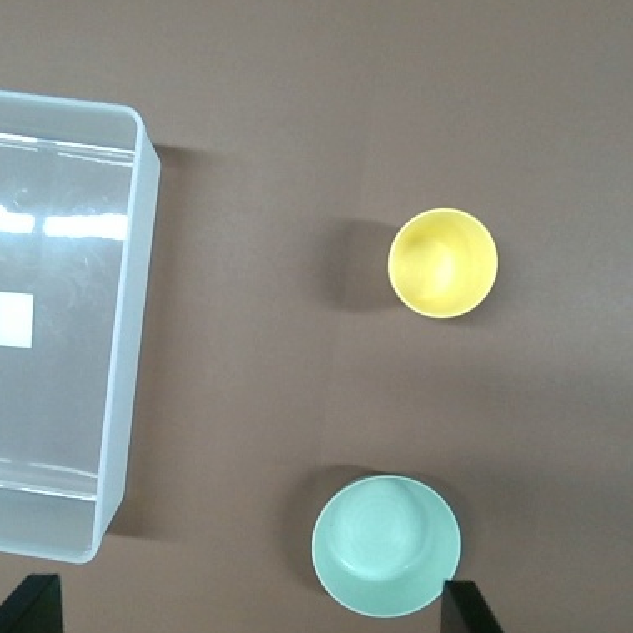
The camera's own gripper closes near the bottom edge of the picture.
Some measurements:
The cup: lateral and vertical shift needed to align the TCP? The move is 0.134 metres right and 0.120 metres up.
teleop check: sideways distance from claw to the bowl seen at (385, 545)? It's 0.091 metres right.
What's the distance from my viewpoint to the cup? Maybe 0.533 metres.
How far away along the pointing direction is the bowl from the gripper fingertips? Estimated 0.393 metres.
